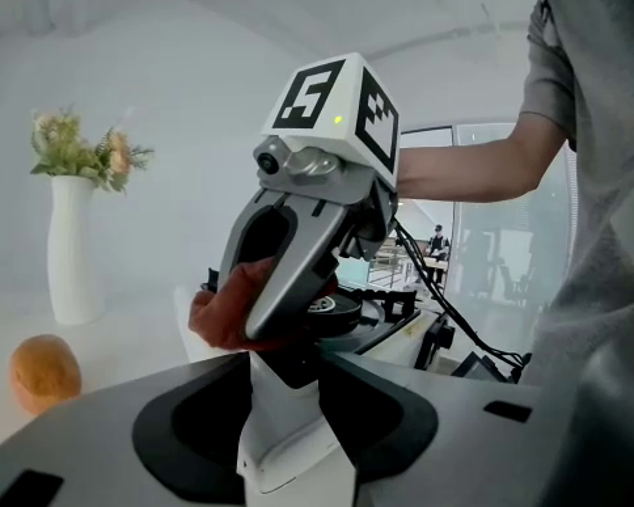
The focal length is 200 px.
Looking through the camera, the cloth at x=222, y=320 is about 111 millimeters away.
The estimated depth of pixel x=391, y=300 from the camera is 247 millimeters.
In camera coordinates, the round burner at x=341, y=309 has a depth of 214 millimeters.
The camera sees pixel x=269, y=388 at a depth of 103 millimeters.
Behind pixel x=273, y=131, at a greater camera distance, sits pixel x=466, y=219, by 1485 millimeters.
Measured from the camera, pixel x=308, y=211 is 125 millimeters away.
